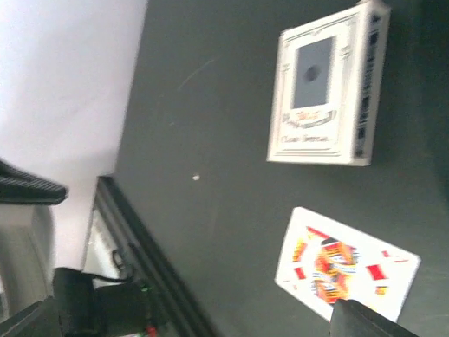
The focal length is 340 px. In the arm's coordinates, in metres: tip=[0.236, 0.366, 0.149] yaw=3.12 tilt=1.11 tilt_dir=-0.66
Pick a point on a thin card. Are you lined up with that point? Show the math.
Thin card: pixel (331, 262)
Spot straight below the gripper: (435, 280)
Error right in the picture ≈ -0.060 m
Error up in the picture ≈ 0.005 m
Picture right, in the arm's axes = (cos(yaw), sin(yaw)) = (cos(3.12), sin(3.12)) = (-1.000, 0.022)
Picture up, in the arm's axes = (-sin(yaw), cos(yaw)) = (-0.022, -1.000)
Move = error right × picture right + error up × picture up = -0.060 × (-1.000, 0.022) + 0.005 × (-0.022, -1.000) = (0.060, -0.006) m
Goal = tip + move = (0.236, 0.366) + (0.060, -0.006) = (0.296, 0.360) m
Length of the move = √(0.060² + (-0.006)²) = 0.060 m
Lined up (within 0.02 m)? 0.060 ≥ 0.02, so no
